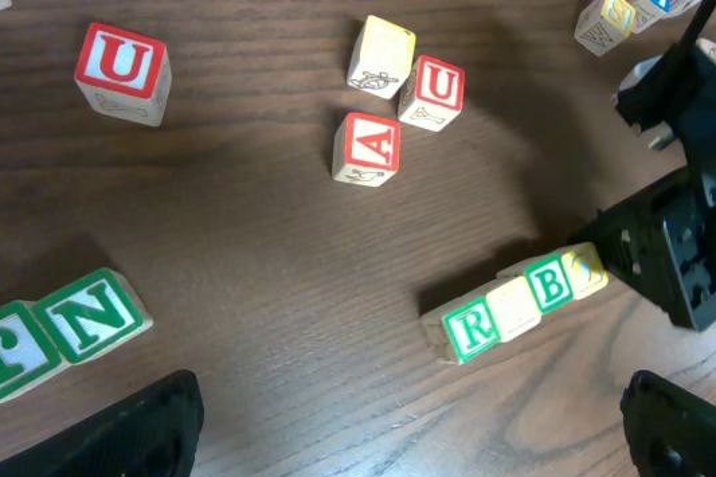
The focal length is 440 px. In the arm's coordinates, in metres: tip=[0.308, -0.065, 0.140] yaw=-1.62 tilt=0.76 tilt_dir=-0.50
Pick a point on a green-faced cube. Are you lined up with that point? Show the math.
Green-faced cube: pixel (93, 315)
Going straight down, the gripper lands at: (296, 361)
Offset right in the picture ≈ -0.087 m
Offset up in the picture ≈ 0.020 m
Picture right, in the arm's axes = (cos(yaw), sin(yaw)) = (cos(-1.62), sin(-1.62)) = (-0.049, -0.999)
Picture up, in the arm's axes = (-sin(yaw), cos(yaw)) = (0.999, -0.049)
Move = offset right × picture right + offset up × picture up = -0.087 × (-0.049, -0.999) + 0.020 × (0.999, -0.049) = (0.024, 0.086) m
Target = tip + move = (0.308, -0.065) + (0.024, 0.086) = (0.332, 0.021) m
Length of the move = √(0.024² + 0.086²) = 0.089 m
Lined up (within 0.02 m)? 0.089 ≥ 0.02, so no
